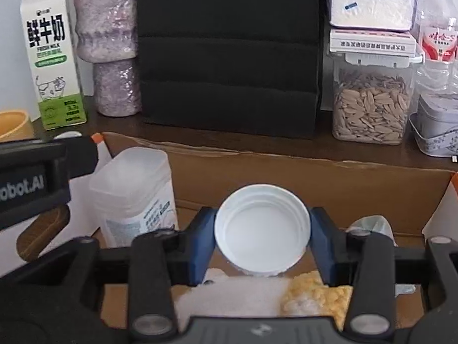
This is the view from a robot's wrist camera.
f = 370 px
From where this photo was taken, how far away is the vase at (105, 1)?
Relative to the camera, the vase at (105, 1) sits at a depth of 47.2 cm.
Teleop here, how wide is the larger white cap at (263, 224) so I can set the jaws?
For the larger white cap at (263, 224), the width is 3.3 cm.
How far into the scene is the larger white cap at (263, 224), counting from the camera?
The range from the camera to the larger white cap at (263, 224) is 12.6 cm.
